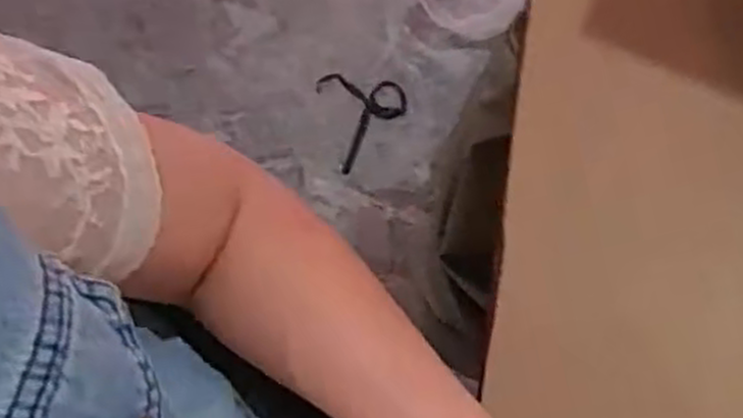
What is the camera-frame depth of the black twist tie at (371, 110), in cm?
121.6
